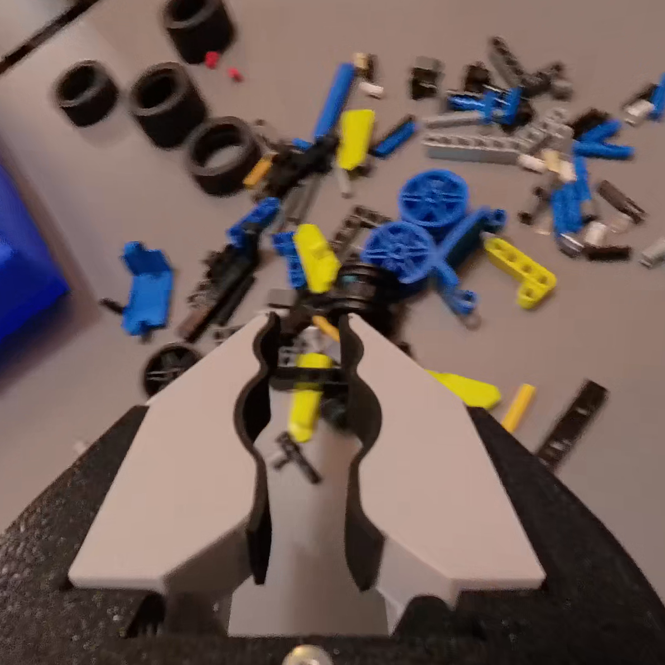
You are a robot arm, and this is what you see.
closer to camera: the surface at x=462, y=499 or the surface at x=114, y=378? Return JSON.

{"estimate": "surface at x=462, y=499"}

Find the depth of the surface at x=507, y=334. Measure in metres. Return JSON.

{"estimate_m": 0.191}

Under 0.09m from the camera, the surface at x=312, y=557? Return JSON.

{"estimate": false}

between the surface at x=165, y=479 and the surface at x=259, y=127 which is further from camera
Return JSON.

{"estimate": "surface at x=259, y=127"}

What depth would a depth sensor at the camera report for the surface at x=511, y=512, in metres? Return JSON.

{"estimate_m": 0.073}

